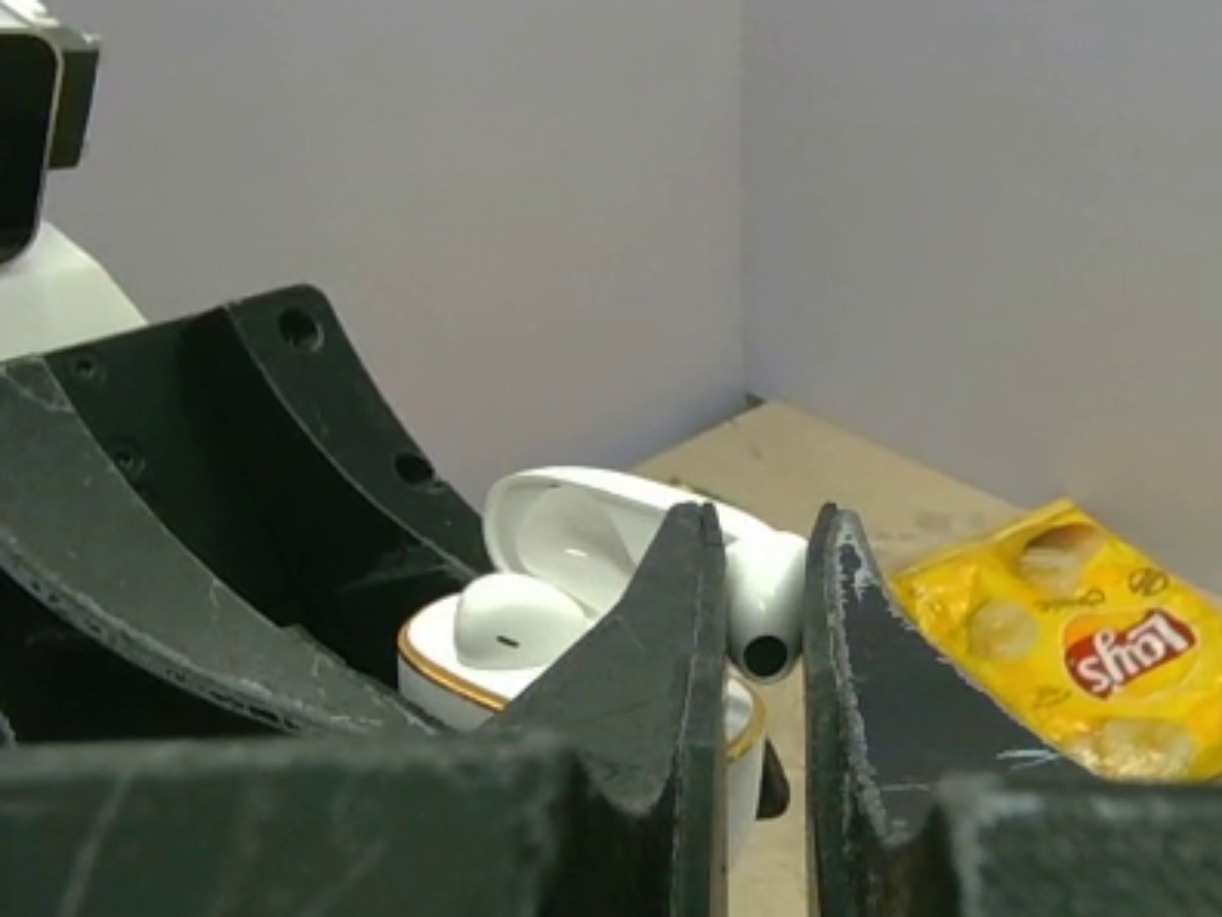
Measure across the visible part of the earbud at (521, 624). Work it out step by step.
Real span: about 1.3 cm
Edge pixels: (521, 575), (521, 668)
Span in pixels = 668 - 575 = 93 px
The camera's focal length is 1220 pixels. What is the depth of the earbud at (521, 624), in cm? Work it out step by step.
Depth = focal length * real span / span in pixels = 1220 * 1.3 / 93 = 17.1 cm
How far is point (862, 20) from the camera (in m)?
0.874
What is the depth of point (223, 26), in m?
0.672
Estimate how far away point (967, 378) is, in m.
0.911
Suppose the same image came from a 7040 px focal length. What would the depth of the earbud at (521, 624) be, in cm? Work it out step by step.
Depth = focal length * real span / span in pixels = 7040 * 1.3 / 93 = 98.4 cm
